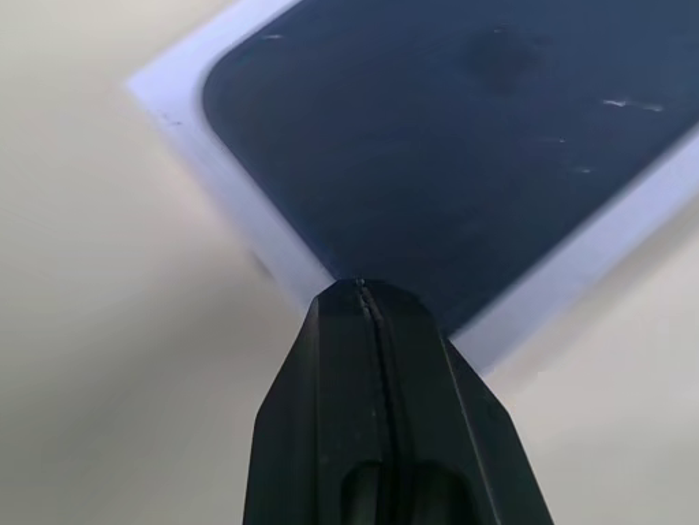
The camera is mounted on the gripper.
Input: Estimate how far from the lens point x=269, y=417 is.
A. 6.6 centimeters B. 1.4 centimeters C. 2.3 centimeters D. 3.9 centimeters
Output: A.
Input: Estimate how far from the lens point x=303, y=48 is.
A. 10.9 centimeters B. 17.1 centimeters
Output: A.
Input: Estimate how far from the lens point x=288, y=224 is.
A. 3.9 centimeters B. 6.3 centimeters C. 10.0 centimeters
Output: C.
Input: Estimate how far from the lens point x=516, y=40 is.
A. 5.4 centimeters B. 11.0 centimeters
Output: B.
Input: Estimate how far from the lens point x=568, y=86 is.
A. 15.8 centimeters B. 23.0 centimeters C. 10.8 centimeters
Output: C.
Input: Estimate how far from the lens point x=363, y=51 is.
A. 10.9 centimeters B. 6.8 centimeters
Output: A.
